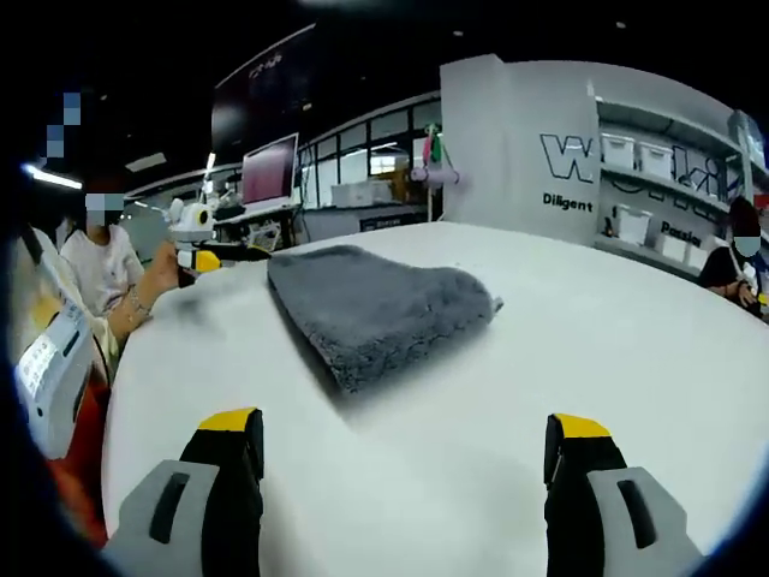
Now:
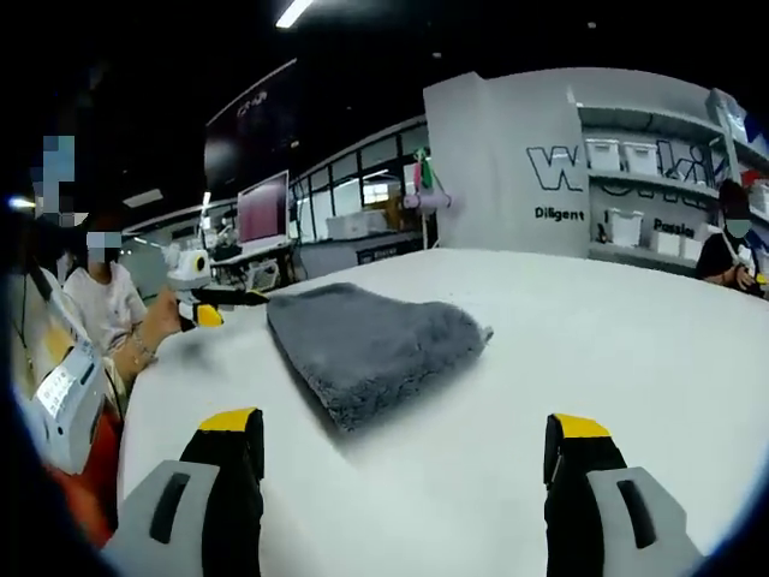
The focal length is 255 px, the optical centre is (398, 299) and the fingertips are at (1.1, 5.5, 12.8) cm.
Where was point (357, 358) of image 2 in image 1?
[363, 318]
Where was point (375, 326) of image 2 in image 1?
[382, 288]
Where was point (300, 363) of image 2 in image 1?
[302, 320]
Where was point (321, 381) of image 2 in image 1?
[324, 338]
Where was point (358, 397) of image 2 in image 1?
[365, 356]
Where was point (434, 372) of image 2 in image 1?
[444, 336]
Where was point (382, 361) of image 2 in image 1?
[391, 321]
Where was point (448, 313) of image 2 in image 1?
[460, 278]
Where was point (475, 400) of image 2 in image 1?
[483, 370]
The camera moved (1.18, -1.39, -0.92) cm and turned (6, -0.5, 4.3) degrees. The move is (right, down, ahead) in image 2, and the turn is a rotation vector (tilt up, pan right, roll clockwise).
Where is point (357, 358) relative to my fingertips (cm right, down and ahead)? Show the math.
Match in image 1: (363, 318)
Lens distortion: too large to triangulate
Depth by eye ≈ 22.7 cm
Right of the camera ≈ -3.8 cm
Down from the camera ≈ 5.4 cm
From the fingertips = (right, down, depth) − fingertips = (-3.8, 5.4, 22.7) − (1.1, 5.5, 12.8) = (-4.9, -0.1, 9.9) cm
Would the fingertips close on that exact spot? no
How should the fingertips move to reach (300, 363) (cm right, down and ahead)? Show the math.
Match in image 1: (302, 320)
Lens distortion: small
Corrected for the turn = (302, 320) rotated by (-6, 0.5, -4.3) degrees = (306, 354)
Parallax in y = 354 − 363 = -9 px, too small to triangulate
Depth by eye ≈ 23.2 cm
Right of the camera ≈ -9.6 cm
Down from the camera ≈ 6.3 cm
From the fingertips = (right, down, depth) − fingertips = (-9.6, 6.3, 23.2) − (1.1, 5.5, 12.8) = (-10.7, 0.8, 10.4) cm
Would the fingertips close on that exact spot? no
